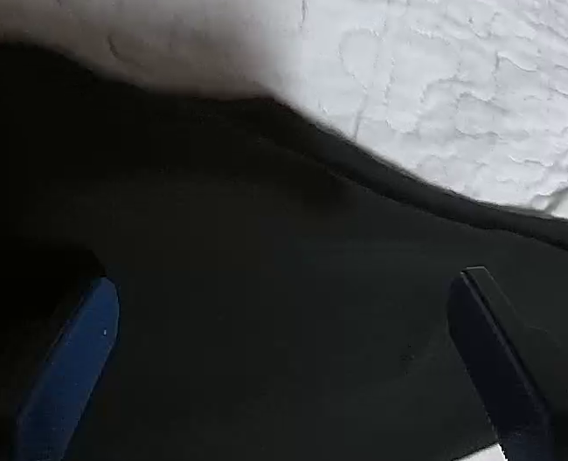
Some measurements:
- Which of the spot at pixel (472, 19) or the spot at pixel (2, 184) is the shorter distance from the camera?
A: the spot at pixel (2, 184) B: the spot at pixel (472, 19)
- A
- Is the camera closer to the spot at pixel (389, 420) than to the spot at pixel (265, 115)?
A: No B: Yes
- A
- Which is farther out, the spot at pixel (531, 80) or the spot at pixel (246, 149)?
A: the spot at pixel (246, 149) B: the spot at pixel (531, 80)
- B
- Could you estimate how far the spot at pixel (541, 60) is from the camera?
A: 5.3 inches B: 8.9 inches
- B
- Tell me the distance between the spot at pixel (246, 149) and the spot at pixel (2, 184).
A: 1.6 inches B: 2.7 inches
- B
